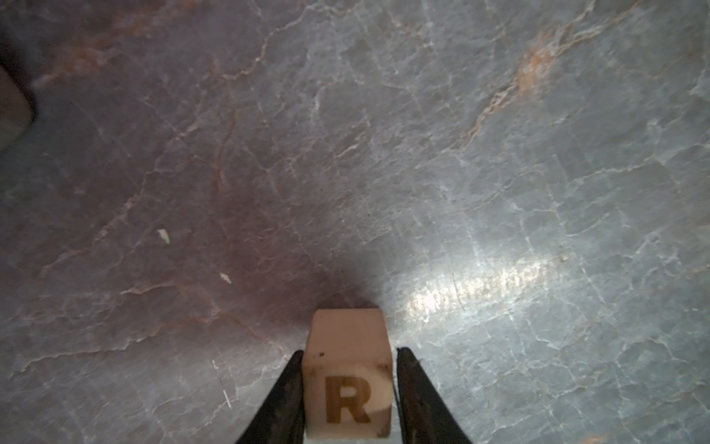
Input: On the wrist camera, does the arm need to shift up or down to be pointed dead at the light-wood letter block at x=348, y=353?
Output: up
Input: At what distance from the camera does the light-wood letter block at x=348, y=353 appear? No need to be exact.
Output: about 83 mm
